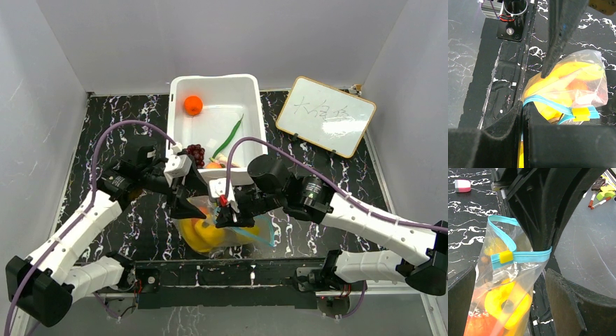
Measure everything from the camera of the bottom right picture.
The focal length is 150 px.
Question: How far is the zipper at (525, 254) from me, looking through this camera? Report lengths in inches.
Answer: 6.1 inches

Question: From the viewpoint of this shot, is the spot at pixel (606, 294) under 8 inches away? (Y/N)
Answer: N

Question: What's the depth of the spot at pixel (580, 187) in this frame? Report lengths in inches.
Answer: 5.0 inches

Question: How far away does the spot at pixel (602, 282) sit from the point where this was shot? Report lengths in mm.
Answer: 482 millimeters

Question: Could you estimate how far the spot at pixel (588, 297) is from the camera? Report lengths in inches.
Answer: 3.3 inches

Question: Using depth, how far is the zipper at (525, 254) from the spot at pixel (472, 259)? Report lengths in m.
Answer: 0.286 meters

